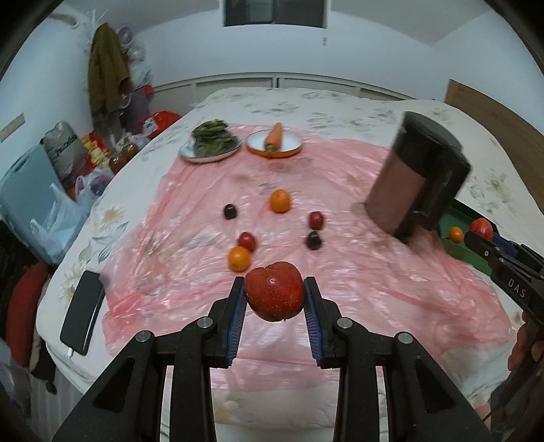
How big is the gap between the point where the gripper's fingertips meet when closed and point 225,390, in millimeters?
172

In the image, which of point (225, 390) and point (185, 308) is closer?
point (225, 390)

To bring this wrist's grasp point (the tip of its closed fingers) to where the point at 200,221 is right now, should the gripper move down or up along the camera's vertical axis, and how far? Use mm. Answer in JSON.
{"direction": "up", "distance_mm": 48}

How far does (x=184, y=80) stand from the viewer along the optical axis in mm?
1540

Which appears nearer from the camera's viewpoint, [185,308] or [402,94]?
[185,308]

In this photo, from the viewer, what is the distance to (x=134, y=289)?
10.48 inches

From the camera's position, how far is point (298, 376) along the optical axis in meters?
0.199

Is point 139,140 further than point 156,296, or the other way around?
point 139,140

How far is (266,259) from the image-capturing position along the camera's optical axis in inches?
12.91

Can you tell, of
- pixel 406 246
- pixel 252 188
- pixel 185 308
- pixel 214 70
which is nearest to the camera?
pixel 185 308

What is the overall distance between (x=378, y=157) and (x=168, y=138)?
2.484ft

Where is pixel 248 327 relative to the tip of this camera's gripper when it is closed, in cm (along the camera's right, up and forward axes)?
(-3.1, -9.0, 11.4)

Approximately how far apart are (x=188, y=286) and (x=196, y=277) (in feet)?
0.063

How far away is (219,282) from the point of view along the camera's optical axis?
29.5 centimetres

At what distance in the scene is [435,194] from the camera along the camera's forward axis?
0.259 m

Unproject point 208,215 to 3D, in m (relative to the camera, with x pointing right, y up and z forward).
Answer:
(-0.123, 0.026, 0.385)

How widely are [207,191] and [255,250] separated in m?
0.178

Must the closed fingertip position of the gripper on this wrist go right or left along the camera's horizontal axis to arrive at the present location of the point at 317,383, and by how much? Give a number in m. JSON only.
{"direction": "right", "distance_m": 0.051}

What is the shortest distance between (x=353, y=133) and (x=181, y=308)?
0.800m

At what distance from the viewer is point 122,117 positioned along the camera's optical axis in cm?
138.5

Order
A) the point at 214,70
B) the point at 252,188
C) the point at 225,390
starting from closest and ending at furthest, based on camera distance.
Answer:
1. the point at 225,390
2. the point at 252,188
3. the point at 214,70

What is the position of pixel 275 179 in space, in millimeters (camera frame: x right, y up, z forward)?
(5, 113, 471)

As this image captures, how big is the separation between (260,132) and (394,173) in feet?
1.517

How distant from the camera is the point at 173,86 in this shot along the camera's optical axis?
1.572 meters

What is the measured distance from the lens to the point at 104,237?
1.116ft

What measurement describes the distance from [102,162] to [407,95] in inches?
113.91

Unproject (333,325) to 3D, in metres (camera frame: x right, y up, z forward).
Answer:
(0.024, -0.038, 0.074)
